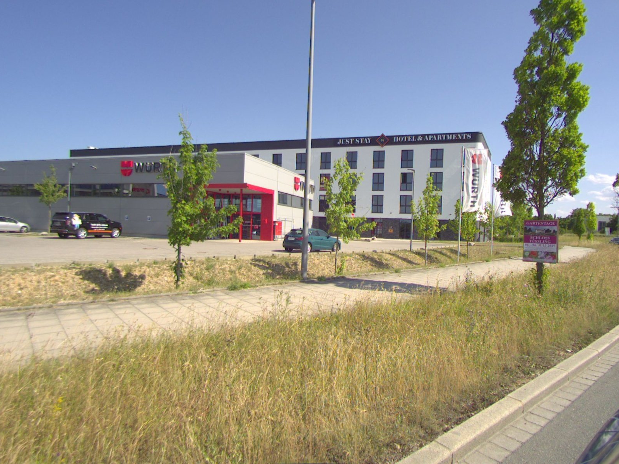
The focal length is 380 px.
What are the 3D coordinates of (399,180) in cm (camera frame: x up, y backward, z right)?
(706, -5484, 1301)

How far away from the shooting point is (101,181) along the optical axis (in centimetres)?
3464

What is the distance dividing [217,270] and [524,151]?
12.0m

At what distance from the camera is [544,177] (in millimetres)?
7895

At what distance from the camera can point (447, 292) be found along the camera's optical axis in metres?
7.82

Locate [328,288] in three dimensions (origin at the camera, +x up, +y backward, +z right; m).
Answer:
(-1.18, -8.41, 0.41)

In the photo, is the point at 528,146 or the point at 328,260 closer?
the point at 528,146

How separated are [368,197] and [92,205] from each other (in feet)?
117

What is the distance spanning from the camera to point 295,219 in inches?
1583

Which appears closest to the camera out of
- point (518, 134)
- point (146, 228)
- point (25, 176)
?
point (518, 134)

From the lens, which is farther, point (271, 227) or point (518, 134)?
point (271, 227)

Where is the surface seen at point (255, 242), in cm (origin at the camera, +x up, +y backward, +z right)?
(-79, -2979, -414)

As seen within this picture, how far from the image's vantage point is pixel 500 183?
8.65 metres

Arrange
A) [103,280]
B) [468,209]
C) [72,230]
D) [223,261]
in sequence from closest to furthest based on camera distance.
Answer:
[103,280], [223,261], [468,209], [72,230]

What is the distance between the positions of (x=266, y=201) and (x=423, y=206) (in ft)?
50.8

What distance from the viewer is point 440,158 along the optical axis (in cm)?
5315

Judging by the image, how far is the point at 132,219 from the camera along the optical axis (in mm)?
33461

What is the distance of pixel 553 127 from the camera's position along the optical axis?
8.39 meters

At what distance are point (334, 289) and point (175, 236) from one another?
5.62m

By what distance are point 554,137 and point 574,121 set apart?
0.44 metres

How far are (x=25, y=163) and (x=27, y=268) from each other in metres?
32.0

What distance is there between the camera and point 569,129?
299 inches

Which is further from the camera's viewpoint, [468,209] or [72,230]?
[72,230]
